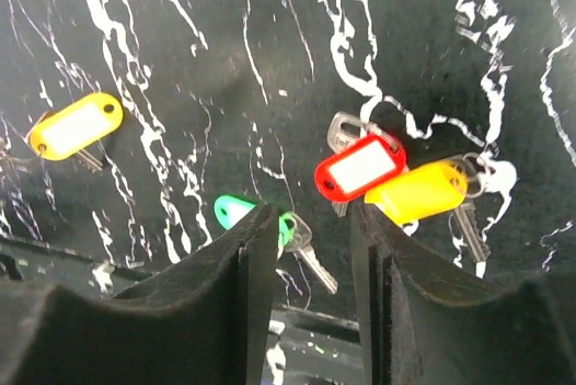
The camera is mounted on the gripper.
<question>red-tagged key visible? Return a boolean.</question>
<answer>true</answer>
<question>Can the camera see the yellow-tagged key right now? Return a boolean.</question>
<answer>true</answer>
